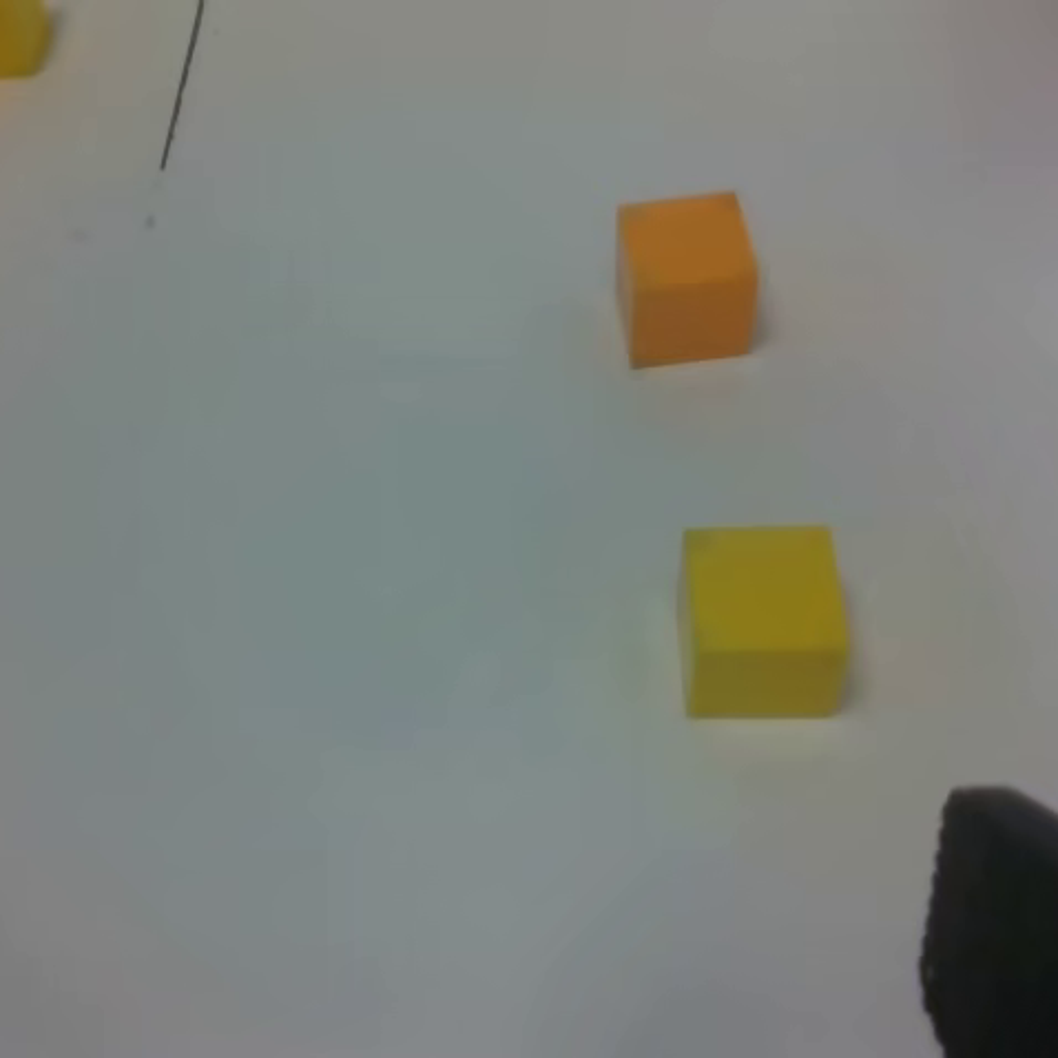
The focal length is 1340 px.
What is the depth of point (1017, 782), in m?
0.34
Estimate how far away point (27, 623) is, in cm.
39.9
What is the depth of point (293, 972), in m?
0.33
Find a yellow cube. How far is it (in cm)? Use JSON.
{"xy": [762, 592], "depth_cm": 34.6}
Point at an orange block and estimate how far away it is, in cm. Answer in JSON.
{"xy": [687, 277], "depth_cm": 41.9}
